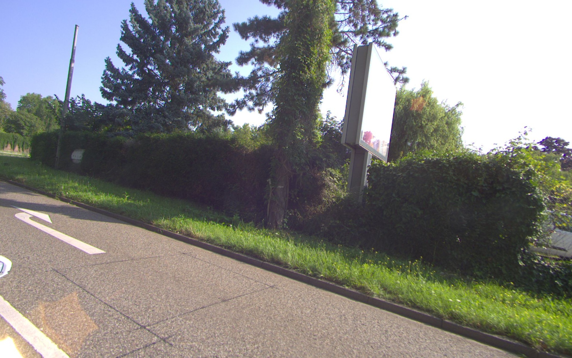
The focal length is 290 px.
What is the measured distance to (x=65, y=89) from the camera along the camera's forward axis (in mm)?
19386

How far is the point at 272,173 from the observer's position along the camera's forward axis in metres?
8.94

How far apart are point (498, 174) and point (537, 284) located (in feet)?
7.01

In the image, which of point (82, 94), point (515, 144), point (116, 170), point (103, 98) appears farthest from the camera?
point (82, 94)

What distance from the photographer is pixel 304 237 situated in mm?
7885

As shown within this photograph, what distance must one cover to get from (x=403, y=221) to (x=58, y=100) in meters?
23.0

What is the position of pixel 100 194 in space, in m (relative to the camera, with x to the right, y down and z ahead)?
(-6.66, 0.25, 10.48)

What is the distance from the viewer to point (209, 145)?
11.2 m

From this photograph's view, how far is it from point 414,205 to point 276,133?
4241mm

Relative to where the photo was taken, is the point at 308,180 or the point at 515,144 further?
the point at 308,180

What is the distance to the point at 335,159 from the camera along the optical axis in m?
8.99

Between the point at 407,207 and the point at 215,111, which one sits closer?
the point at 407,207

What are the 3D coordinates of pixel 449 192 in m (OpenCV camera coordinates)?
(3.55, 0.11, 6.43)

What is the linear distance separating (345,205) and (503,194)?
11.8 ft

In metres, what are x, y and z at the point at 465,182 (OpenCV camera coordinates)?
(3.89, -0.10, 6.43)

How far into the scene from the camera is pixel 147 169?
13537 millimetres

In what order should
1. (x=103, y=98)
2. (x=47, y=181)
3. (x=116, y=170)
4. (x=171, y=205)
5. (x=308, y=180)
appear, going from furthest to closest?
(x=103, y=98) → (x=116, y=170) → (x=47, y=181) → (x=171, y=205) → (x=308, y=180)

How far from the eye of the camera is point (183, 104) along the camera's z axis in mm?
17680

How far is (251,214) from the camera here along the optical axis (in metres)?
9.16

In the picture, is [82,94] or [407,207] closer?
[407,207]

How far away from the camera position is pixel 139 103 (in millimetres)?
19302

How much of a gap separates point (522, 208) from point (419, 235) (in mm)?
1998

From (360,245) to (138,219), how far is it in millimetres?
5747
